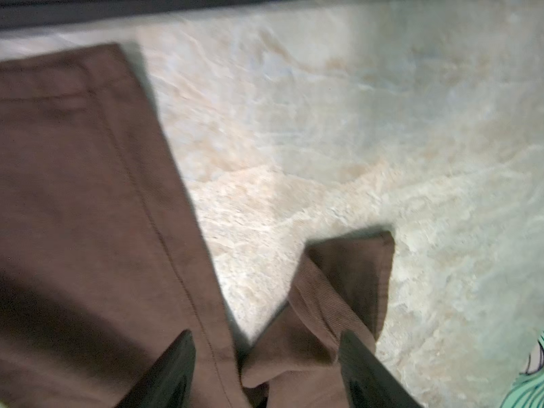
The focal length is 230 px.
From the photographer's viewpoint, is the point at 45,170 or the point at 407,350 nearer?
the point at 45,170

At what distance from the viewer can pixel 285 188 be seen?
0.594ft

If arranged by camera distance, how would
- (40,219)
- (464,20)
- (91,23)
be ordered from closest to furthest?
1. (91,23)
2. (40,219)
3. (464,20)

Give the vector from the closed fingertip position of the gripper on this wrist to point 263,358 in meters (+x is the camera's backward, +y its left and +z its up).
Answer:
(-0.119, 0.005, -0.083)

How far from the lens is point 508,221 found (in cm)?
26.1

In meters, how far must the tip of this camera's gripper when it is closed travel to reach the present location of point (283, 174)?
0.11

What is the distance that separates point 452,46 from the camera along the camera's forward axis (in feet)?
0.56

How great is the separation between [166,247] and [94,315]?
0.08m

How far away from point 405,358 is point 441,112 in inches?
11.99

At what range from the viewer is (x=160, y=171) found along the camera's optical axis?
0.15 metres

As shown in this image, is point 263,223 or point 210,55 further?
point 263,223

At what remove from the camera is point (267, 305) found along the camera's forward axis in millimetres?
221

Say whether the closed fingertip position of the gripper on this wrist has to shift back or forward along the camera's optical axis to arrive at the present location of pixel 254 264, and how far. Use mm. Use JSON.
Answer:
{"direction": "forward", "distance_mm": 107}

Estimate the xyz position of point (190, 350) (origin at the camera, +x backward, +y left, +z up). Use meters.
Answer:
(-0.084, 0.031, -0.052)

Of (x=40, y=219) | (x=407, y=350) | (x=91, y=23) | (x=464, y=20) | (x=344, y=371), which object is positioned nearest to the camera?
(x=344, y=371)

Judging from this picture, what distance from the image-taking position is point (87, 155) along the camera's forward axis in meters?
0.14

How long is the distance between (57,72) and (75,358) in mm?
193

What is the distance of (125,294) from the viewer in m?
0.18

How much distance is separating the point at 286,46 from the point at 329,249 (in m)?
0.15

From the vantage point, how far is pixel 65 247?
0.508 ft

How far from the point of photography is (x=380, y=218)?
215 millimetres

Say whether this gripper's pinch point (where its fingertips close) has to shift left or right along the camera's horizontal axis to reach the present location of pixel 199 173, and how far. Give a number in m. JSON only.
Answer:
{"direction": "left", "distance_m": 0.048}

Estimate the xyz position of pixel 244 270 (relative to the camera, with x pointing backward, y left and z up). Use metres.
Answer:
(-0.200, 0.024, -0.055)

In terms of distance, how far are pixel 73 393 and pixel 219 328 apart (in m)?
0.14

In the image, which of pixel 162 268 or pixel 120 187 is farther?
pixel 162 268

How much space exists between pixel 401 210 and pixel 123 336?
271mm

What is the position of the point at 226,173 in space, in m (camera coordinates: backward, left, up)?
(-0.165, 0.033, 0.020)
